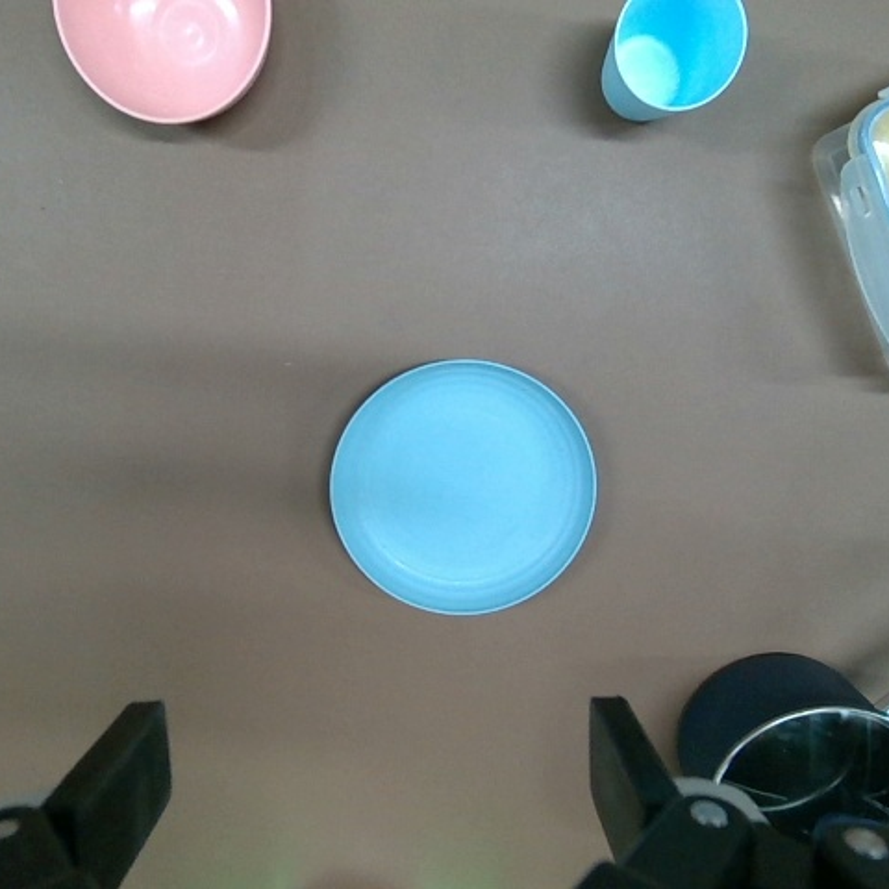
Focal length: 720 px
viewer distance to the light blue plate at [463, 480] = 55.4 cm
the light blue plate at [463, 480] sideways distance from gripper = right: 4.2 cm
